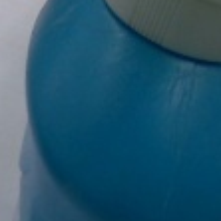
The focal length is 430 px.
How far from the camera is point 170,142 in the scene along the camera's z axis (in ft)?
0.233

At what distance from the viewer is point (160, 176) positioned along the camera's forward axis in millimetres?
71

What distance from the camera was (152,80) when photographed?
0.236 ft

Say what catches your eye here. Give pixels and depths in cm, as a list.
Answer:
- bottle (140,186): 7.1 cm

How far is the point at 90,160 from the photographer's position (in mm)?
71

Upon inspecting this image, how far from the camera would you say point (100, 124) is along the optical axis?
7.1cm

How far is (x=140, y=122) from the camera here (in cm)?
7.1

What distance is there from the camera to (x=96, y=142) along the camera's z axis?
2.80 inches
